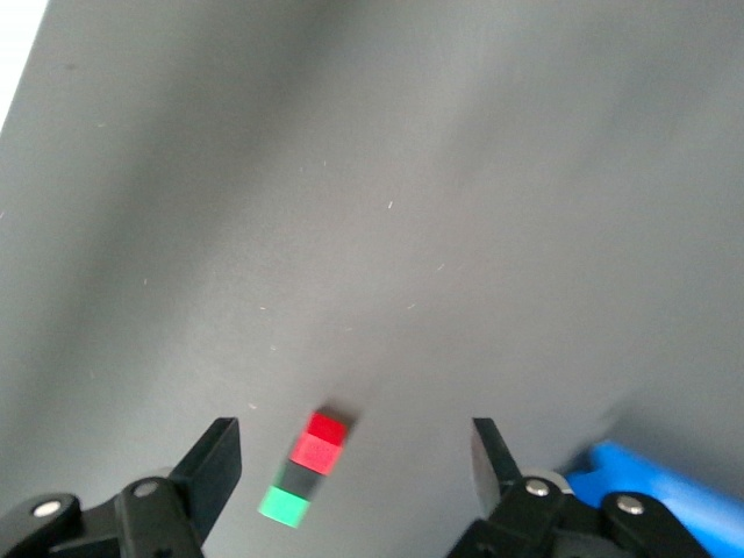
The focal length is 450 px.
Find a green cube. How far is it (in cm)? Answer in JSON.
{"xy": [280, 506], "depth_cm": 42.5}
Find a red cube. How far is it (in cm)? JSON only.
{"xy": [319, 448], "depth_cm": 41.1}
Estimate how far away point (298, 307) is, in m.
0.41
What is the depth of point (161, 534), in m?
0.09
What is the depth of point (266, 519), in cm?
47.1
